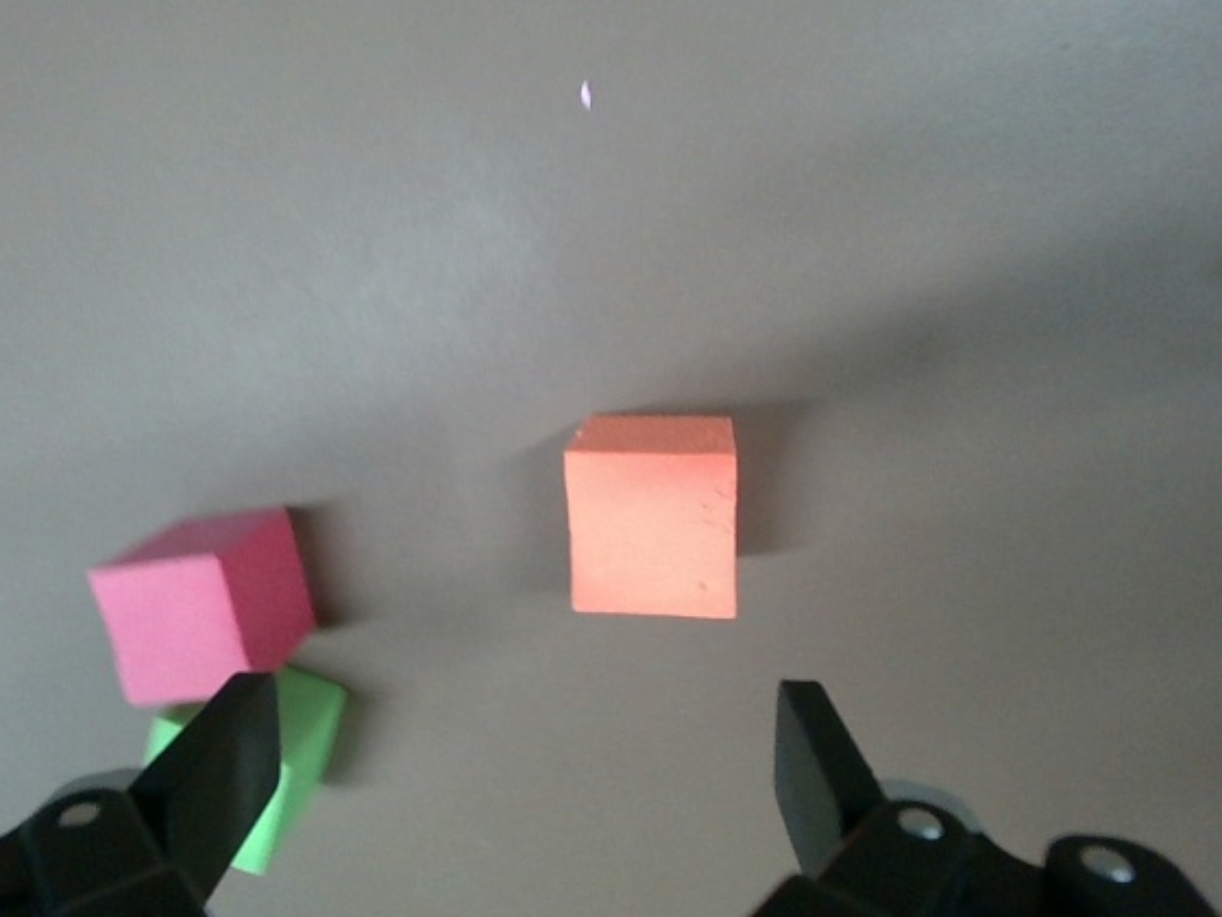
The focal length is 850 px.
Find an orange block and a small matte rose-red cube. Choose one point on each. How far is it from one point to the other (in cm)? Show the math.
Orange block: pixel (650, 480), depth ≈ 29.7 cm
Small matte rose-red cube: pixel (205, 602), depth ≈ 33.5 cm
Gap in the image plane ≈ 18.1 cm
Depth gap = 33.5 − 29.7 = 3.8 cm
Total distance = √(gap in the image plane² + depth gap²) = √(18.1² + 3.8²) = 18.5 cm
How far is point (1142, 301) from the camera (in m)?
0.32
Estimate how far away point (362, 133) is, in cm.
34.3
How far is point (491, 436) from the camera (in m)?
0.36
